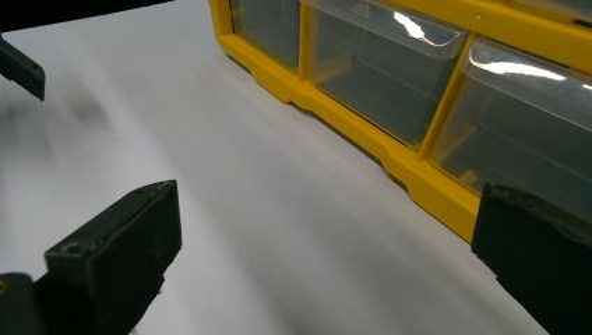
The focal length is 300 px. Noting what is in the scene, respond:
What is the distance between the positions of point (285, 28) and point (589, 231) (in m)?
0.239

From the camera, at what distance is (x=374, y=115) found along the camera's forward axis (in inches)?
8.51

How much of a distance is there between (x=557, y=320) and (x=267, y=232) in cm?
14.4

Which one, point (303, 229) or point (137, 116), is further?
point (137, 116)

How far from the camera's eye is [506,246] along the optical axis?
0.261 feet

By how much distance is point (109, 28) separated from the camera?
40.5 centimetres

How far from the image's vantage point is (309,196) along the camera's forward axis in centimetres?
20.9

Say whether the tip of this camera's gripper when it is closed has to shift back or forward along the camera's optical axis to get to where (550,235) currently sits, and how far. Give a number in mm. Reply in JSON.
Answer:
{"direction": "back", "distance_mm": 45}

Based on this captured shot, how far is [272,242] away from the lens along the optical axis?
185 mm

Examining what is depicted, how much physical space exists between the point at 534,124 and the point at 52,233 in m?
0.272

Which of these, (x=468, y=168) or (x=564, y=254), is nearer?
(x=564, y=254)

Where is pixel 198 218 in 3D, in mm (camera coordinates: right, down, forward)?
(-62, 33, 196)

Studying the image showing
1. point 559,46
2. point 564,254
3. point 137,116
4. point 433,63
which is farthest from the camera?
point 137,116

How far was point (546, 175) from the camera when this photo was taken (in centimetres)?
14.3

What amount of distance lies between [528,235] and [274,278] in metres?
0.126

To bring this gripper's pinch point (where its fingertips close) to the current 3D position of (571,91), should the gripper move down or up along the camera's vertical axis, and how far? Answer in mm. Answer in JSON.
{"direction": "up", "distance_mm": 36}

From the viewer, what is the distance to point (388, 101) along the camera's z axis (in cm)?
20.2

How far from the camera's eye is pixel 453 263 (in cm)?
17.5

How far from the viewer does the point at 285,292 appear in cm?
16.4

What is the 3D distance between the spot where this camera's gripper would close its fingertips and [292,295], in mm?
81

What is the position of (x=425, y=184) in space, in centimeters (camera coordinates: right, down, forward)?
(8.1, 1.1, 18.9)

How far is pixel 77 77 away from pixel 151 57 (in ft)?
0.253

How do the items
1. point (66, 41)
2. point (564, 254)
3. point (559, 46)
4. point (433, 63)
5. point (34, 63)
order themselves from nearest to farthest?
point (564, 254) < point (559, 46) < point (433, 63) < point (34, 63) < point (66, 41)

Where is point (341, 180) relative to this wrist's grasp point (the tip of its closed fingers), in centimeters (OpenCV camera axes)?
(2.4, 0.3, 10.6)

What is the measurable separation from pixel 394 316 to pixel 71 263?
148mm

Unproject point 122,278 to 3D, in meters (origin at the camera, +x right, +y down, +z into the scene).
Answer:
(-0.037, 0.024, 0.064)

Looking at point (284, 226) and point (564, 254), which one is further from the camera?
point (284, 226)
